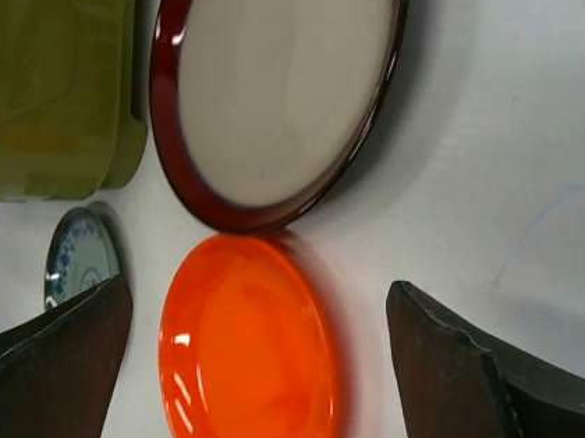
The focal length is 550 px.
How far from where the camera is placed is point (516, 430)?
0.070 m

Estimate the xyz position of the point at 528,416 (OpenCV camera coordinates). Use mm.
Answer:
(29, 25, 67)

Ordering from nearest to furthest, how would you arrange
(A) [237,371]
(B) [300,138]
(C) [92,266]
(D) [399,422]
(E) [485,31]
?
(E) [485,31], (D) [399,422], (B) [300,138], (A) [237,371], (C) [92,266]

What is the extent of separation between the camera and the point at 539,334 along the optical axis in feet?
0.616

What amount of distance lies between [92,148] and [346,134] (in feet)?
0.662

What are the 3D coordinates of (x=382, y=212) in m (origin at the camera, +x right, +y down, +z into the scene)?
(0.039, -0.003, 0.241)

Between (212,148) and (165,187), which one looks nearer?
(212,148)

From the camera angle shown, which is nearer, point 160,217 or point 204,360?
point 204,360

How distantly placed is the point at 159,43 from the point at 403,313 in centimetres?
28.5

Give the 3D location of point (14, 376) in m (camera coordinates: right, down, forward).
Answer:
(-0.044, 0.025, 0.084)

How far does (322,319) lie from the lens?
24.2 centimetres

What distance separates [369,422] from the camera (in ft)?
0.790

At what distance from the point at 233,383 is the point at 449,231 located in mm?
158

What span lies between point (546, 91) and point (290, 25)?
5.74 inches

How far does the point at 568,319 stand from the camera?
18.1 centimetres

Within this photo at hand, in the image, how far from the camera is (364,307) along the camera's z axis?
0.246 m

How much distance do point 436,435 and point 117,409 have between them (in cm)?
37.9

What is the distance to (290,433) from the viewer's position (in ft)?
0.888

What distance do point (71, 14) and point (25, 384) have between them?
0.325 meters

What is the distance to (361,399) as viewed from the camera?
24.5 centimetres

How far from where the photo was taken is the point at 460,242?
21.2cm

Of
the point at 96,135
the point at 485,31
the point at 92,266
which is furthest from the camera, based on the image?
the point at 92,266

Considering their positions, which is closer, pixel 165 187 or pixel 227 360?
pixel 227 360
